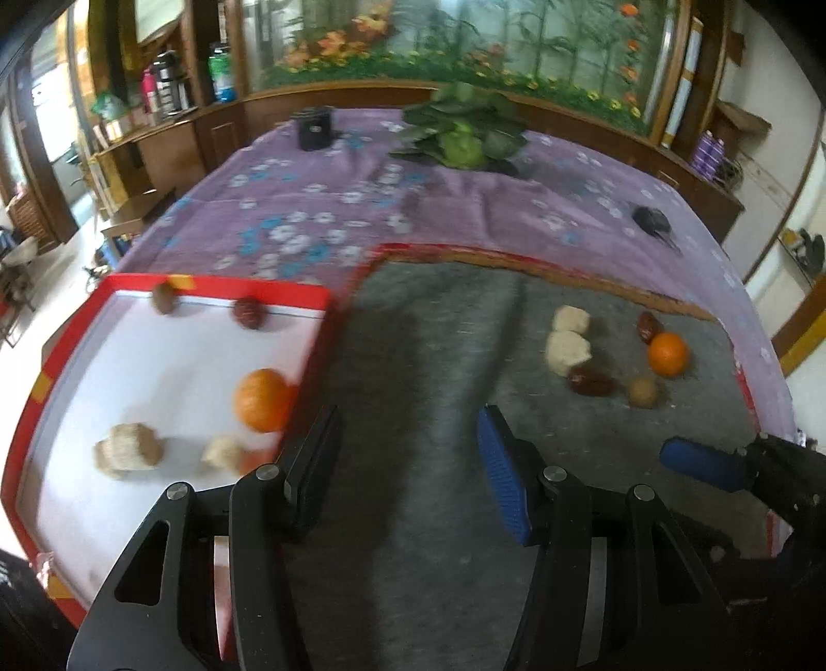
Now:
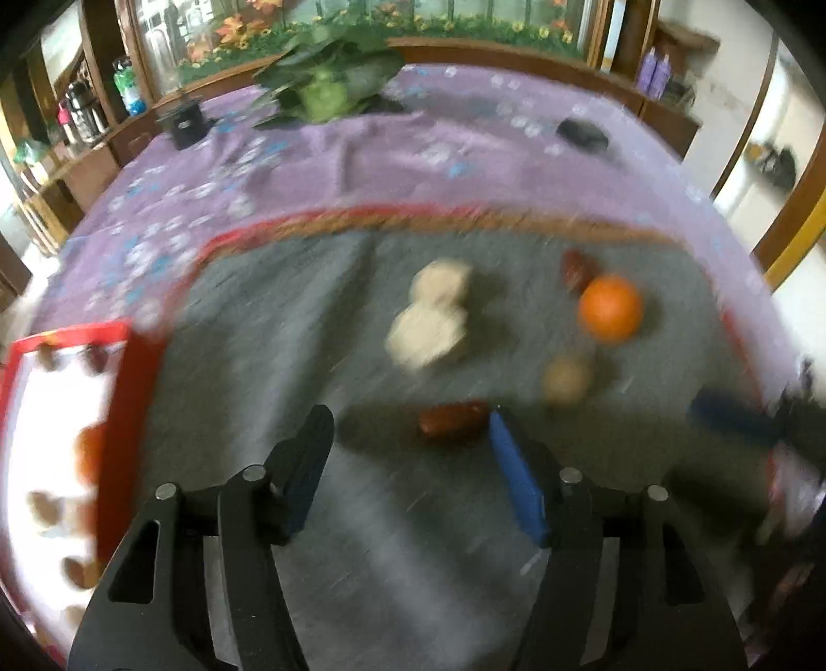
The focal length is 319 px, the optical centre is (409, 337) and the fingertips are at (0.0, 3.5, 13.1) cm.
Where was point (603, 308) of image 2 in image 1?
[661, 354]
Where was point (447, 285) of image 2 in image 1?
[576, 322]
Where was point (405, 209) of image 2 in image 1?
[543, 262]
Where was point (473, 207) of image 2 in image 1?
[585, 270]
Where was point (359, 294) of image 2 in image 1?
[518, 315]
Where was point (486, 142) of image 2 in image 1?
[587, 218]
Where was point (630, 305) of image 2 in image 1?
[678, 354]
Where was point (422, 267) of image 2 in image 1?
[557, 306]
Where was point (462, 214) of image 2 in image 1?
[579, 274]
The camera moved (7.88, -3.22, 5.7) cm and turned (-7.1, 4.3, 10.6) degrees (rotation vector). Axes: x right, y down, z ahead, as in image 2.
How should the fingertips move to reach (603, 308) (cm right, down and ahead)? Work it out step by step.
Match in image 1: (661, 354)
Lens distortion: too large to triangulate
Depth by eye ≈ 12.9 cm
Right of the camera ≈ 9.1 cm
Down from the camera ≈ -1.4 cm
From the fingertips = (right, down, depth) - fingertips = (9.1, -1.4, 12.9) - (0.0, 3.5, 13.1) = (9.1, -4.9, -0.2) cm
Is that point where the fingertips would close? no
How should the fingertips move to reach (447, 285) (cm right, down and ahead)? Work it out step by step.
Match in image 1: (576, 322)
Lens distortion: too large to triangulate
Depth by eye ≈ 14.3 cm
Right of the camera = (x - centre x) · depth / focal length = (447 - 409) · 14.3 / 319 = 1.7 cm
Down from the camera = (y - centre y) · depth / focal length = (285 - 337) · 14.3 / 319 = -2.3 cm
From the fingertips = (right, down, depth) - fingertips = (1.7, -2.3, 14.3) - (0.0, 3.5, 13.1) = (1.7, -5.8, 1.2) cm
Is that point where the fingertips would close? no
